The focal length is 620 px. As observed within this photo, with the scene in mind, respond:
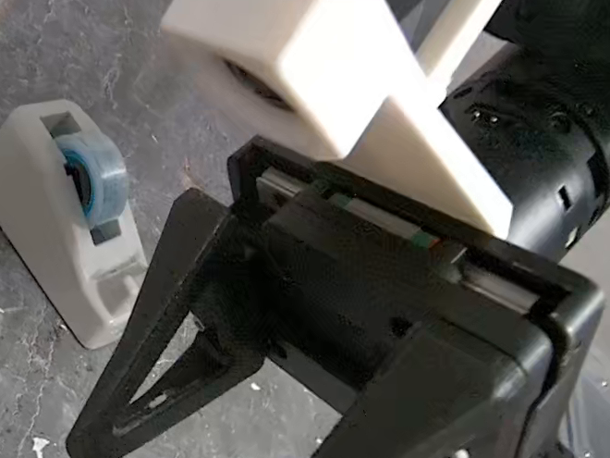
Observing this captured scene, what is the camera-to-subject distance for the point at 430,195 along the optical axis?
6.27 inches

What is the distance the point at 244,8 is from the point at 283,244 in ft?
0.251

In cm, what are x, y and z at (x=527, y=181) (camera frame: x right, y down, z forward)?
(5.3, -1.0, 18.4)

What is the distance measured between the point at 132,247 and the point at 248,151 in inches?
6.17

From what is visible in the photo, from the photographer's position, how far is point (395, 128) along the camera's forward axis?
0.130 m

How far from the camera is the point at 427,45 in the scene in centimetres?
12.2

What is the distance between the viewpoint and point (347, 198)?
0.172 meters

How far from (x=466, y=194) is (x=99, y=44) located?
1.262 ft

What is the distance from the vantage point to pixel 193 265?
0.167 m

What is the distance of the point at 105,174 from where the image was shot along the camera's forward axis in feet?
0.968

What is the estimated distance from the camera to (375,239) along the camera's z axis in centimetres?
16.0

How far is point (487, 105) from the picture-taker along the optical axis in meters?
0.200

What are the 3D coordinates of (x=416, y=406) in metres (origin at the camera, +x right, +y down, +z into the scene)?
(0.021, 0.034, 0.134)

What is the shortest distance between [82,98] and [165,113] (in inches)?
2.97

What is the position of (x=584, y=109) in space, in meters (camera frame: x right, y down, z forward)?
(0.071, -0.028, 0.201)

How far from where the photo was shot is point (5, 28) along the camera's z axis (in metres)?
0.389

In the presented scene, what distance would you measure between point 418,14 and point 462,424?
0.072m
